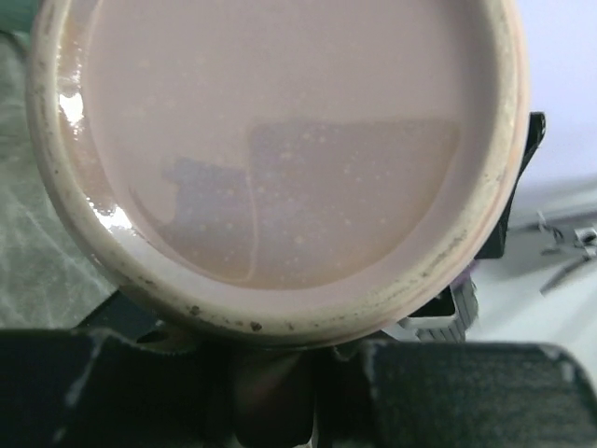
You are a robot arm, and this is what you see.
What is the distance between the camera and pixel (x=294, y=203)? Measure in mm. ~76 millimetres
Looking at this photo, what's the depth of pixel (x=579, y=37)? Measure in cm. ~63.6 centimetres
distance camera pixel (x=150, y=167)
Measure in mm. ~77 millimetres
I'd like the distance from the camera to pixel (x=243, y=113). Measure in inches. ~3.0 inches
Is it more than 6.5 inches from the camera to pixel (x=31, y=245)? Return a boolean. True
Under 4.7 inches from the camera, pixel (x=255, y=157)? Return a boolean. True
